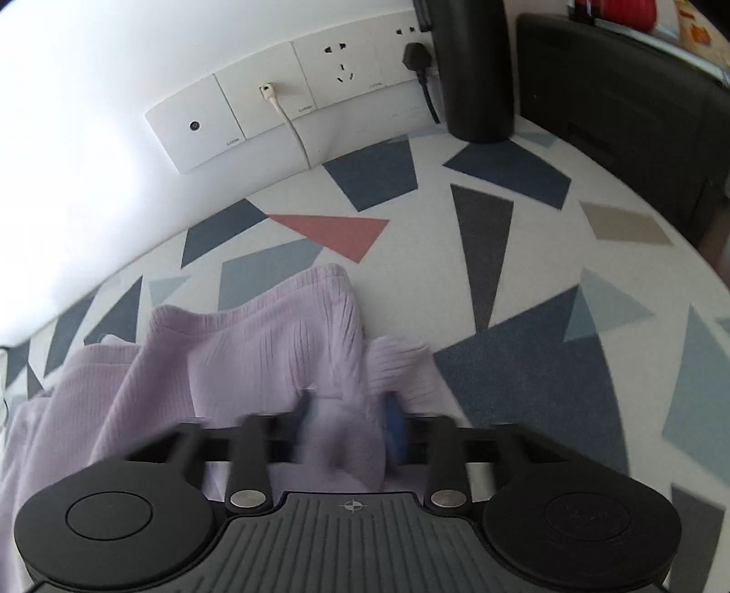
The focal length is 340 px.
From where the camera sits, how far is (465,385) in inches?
7.15

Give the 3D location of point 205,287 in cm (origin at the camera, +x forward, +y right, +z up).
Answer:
(29.2, -13.3, 2.6)

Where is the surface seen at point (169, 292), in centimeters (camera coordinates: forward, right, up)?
(30.5, -18.0, 2.3)

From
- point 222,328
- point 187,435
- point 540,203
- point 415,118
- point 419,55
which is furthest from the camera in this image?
point 415,118

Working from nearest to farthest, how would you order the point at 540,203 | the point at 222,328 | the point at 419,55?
the point at 222,328, the point at 540,203, the point at 419,55

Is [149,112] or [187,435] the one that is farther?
[149,112]

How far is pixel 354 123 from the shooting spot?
347 mm

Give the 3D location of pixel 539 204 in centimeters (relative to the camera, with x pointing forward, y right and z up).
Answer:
(24.6, 16.2, 9.5)

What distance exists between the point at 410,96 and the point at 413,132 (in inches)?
1.79

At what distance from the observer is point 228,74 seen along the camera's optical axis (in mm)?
265

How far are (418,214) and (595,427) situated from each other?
21.0cm

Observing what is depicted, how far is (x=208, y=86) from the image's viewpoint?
26.7 centimetres

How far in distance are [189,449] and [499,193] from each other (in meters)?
0.293

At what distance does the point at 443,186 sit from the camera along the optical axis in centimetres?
28.7

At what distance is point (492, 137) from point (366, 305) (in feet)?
0.813

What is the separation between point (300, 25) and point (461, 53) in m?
0.164

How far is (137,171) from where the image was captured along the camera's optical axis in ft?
0.994

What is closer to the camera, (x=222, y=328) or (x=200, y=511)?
(x=200, y=511)

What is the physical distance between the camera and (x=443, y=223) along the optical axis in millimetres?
259

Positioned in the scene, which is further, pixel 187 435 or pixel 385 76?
pixel 385 76

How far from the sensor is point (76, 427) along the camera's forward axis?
0.523 feet

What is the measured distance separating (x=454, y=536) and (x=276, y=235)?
29.6cm

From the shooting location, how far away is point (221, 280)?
0.291m
